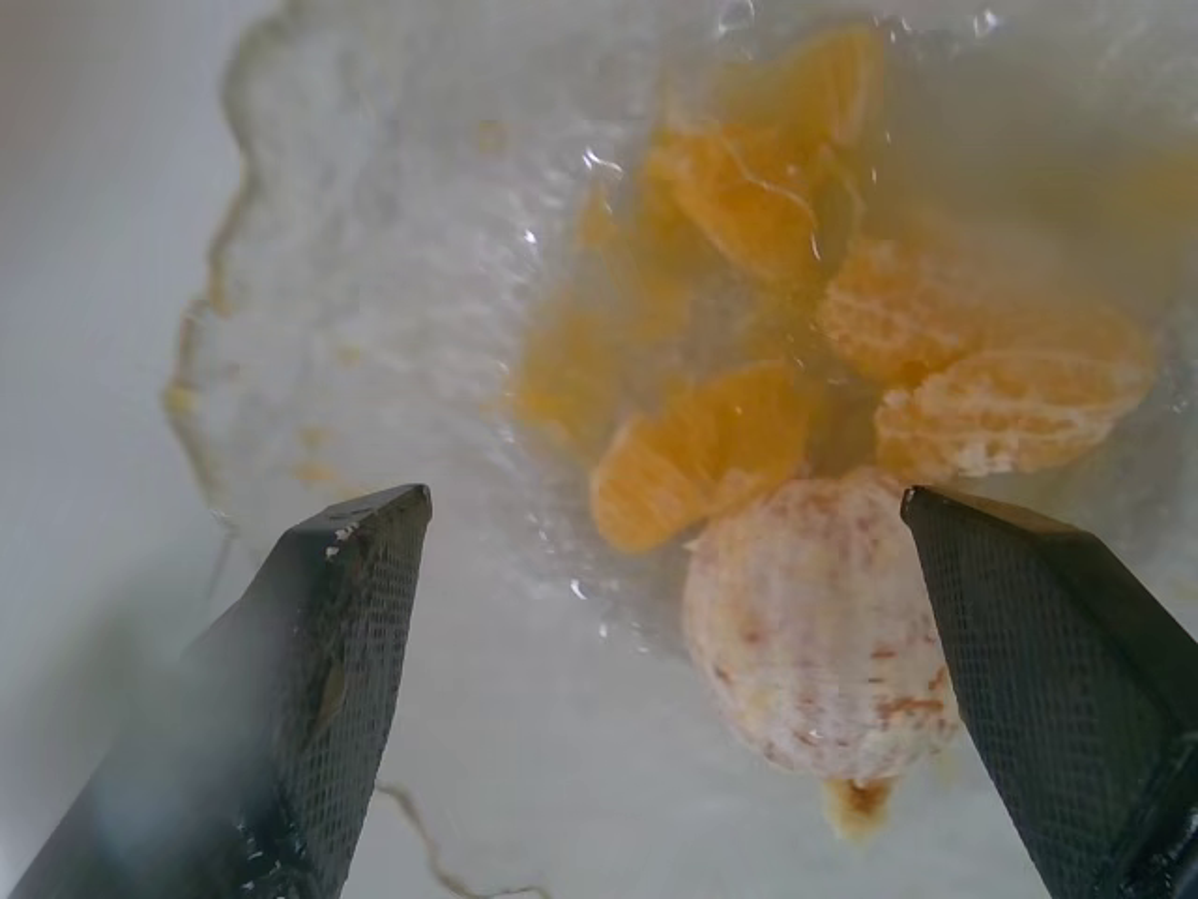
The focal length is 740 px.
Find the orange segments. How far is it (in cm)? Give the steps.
Location: (787, 375)
Edge pixels: (593, 502), (812, 401)
Apparent size = sqrt((812 - 593)^2 + (502 - 401)^2) = 241 px
True size: about 4.7 cm
Depth = focal length * true size / apparent size = 740 * 4.7 / 241 = 14.4 cm
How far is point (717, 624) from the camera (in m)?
0.134
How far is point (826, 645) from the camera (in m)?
0.125
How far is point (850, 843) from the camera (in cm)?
15.0
